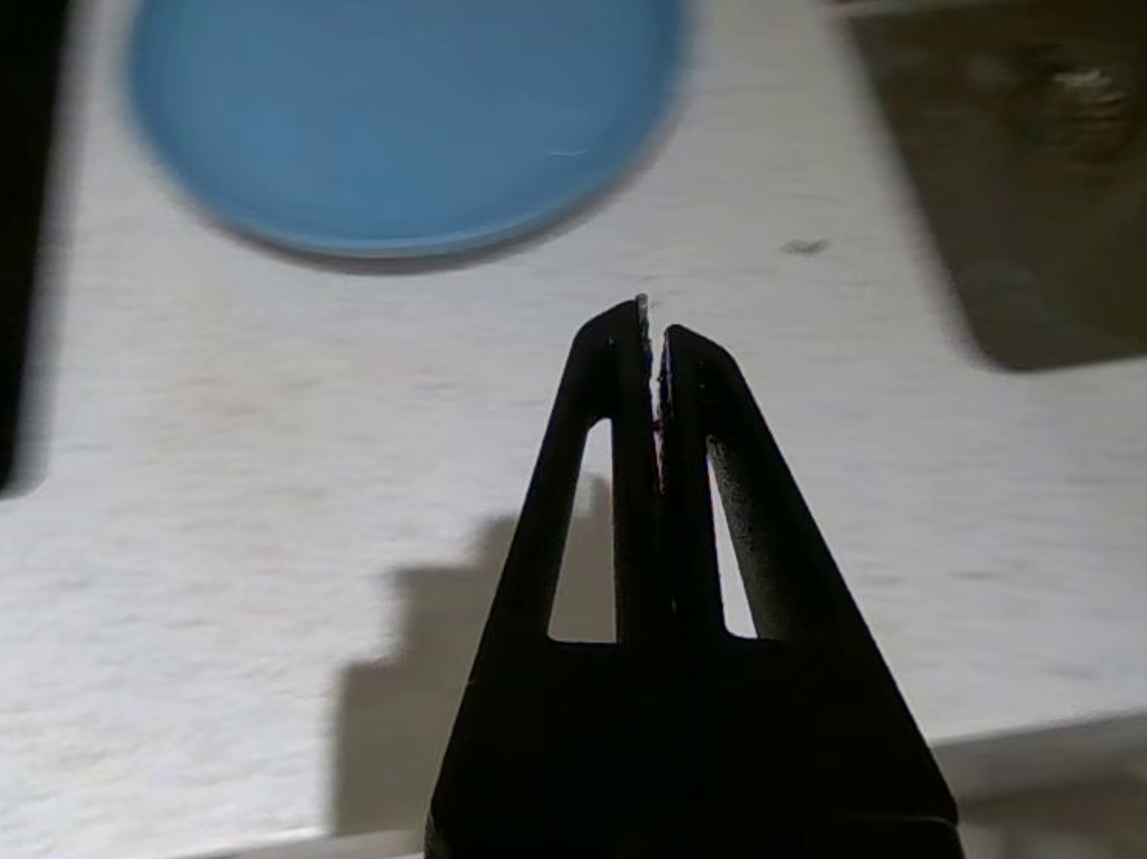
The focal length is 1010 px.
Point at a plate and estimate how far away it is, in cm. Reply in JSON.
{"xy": [405, 48], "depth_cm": 38.5}
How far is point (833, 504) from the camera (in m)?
0.29
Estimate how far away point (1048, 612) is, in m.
0.27
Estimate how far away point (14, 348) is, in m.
0.32
